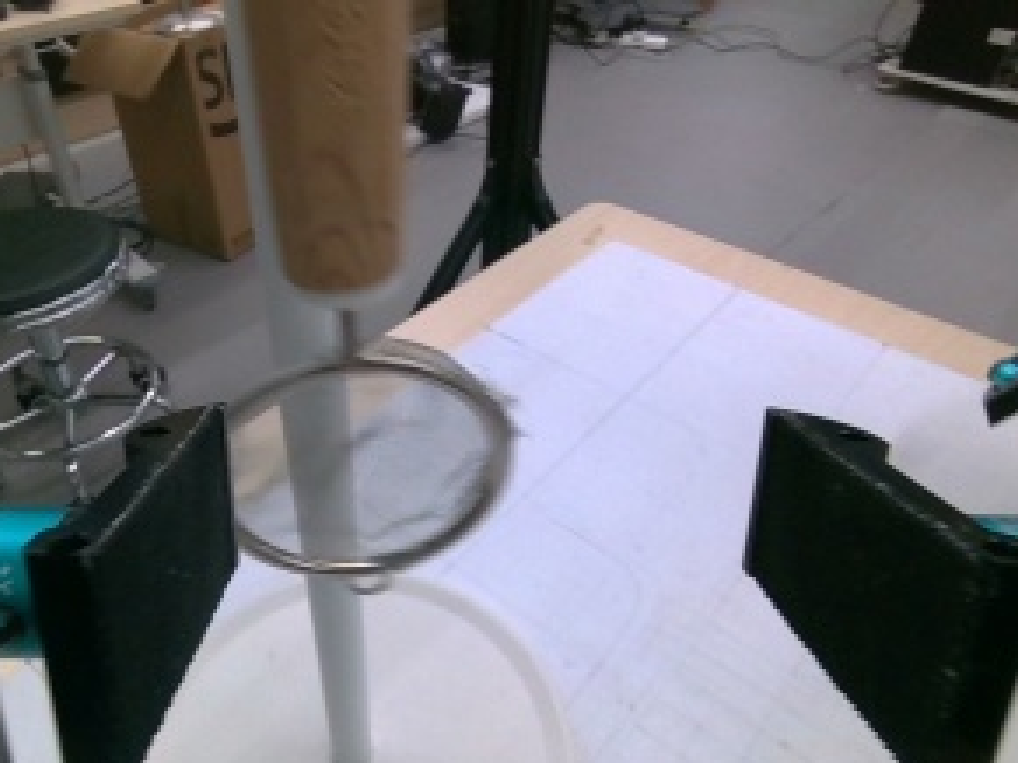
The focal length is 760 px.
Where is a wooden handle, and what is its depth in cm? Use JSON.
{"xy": [330, 43], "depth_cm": 13.8}
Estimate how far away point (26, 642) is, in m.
0.073
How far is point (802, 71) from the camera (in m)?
3.153
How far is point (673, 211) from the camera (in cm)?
222.7
